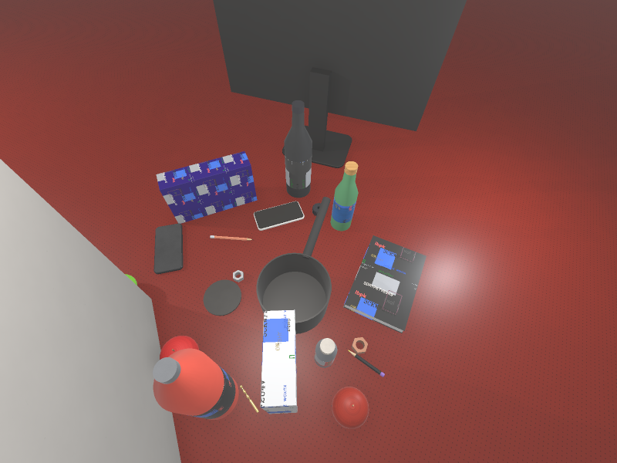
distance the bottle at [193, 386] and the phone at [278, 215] Roughly 55.2 cm in a straight line.
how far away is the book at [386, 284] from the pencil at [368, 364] Around 19.9 cm.
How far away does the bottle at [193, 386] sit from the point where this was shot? Estimated at 43.4 cm.
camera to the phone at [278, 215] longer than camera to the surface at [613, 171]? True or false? false
